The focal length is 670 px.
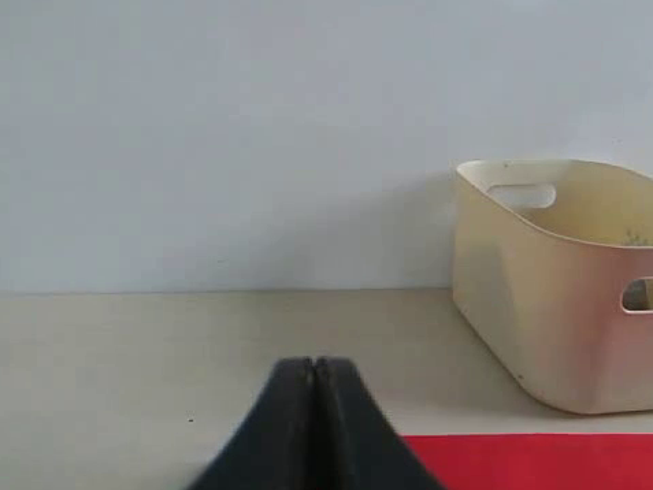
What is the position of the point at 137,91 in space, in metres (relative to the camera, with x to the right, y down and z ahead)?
(-0.174, -0.142, 0.617)

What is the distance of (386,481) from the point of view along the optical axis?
79 mm

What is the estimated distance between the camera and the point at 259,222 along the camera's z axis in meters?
0.679

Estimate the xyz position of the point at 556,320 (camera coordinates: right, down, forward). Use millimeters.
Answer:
(167, 55, 497)

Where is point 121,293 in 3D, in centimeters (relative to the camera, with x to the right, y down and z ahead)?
(-21.1, 5.0, 69.2)

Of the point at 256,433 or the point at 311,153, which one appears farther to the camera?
the point at 311,153

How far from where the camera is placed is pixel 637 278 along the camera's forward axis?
462mm

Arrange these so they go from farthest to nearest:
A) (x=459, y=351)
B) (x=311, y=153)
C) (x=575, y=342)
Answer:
(x=311, y=153) > (x=459, y=351) > (x=575, y=342)

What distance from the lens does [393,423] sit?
1.648ft

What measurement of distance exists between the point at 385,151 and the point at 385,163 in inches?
0.50

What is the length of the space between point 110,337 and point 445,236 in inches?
13.63

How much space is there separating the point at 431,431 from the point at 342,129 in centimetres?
29.8

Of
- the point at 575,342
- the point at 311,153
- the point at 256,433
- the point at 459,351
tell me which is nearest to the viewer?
the point at 256,433

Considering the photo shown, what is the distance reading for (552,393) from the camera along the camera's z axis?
1.707 feet

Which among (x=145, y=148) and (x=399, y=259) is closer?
(x=145, y=148)

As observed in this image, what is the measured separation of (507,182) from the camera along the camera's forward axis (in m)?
0.685

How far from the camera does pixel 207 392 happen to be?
533mm

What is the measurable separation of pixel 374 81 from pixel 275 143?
111 millimetres

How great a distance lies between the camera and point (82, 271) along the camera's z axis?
68.2cm

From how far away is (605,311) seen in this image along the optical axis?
0.475 metres

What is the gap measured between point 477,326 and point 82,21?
44.7 cm

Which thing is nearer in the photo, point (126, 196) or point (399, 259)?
point (126, 196)

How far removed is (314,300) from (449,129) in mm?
218
